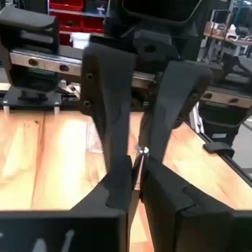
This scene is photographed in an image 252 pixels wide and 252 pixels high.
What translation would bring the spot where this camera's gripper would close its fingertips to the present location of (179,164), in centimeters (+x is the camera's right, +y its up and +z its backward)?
(8.8, -4.8, -29.2)

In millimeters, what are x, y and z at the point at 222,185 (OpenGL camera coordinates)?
(154, -96, -366)

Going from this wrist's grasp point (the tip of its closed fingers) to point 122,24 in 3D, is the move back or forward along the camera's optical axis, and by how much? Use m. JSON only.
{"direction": "forward", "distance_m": 0.036}

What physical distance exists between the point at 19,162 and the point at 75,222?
350 millimetres

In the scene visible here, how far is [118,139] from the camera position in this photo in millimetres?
116

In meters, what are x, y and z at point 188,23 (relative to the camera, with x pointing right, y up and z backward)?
(0.040, 0.066, -0.148)

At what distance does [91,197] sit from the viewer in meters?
0.07

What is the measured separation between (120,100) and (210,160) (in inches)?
13.81

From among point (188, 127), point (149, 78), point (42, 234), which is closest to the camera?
point (42, 234)

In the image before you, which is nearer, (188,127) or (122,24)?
(122,24)

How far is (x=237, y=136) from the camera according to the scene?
2502 millimetres

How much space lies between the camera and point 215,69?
0.16 m

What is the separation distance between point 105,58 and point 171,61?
39 millimetres

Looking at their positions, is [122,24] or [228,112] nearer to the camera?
[122,24]

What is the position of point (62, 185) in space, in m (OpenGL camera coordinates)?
(-0.089, -0.083, -0.314)

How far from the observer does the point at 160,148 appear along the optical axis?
4.68 inches

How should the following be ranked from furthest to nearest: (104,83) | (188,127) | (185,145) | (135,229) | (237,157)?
1. (237,157)
2. (188,127)
3. (185,145)
4. (135,229)
5. (104,83)

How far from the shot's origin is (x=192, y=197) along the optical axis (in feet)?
0.22

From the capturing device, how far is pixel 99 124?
5.21 inches

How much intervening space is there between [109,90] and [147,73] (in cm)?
4.0

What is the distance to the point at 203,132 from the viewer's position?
527mm

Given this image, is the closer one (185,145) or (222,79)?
(222,79)

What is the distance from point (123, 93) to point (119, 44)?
4.0cm

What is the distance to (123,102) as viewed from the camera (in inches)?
4.95

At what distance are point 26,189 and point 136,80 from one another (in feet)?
0.76

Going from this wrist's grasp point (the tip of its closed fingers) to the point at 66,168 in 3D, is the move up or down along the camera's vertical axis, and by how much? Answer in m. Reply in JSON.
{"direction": "down", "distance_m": 0.046}

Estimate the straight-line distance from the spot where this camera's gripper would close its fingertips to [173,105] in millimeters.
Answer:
44
